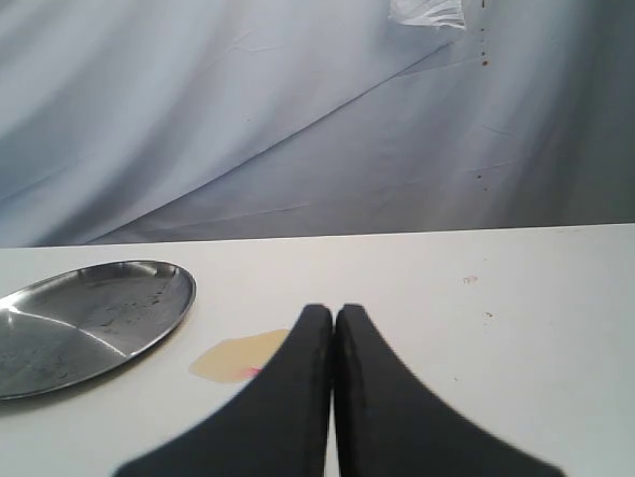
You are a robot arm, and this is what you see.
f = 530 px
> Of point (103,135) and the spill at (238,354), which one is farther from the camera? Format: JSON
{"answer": "point (103,135)"}
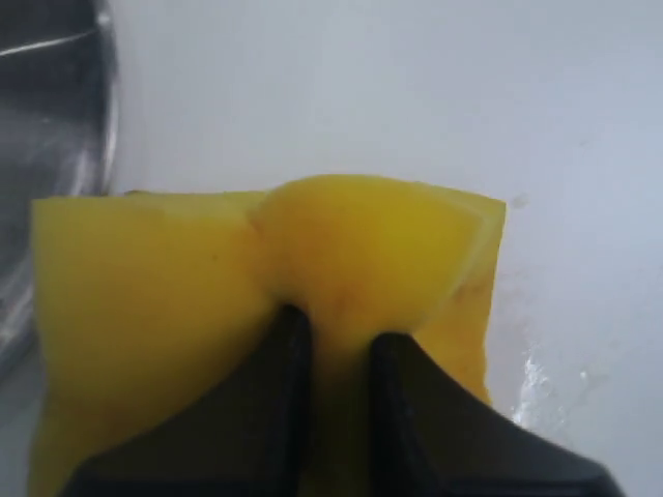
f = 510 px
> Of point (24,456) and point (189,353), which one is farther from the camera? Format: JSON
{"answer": "point (24,456)"}
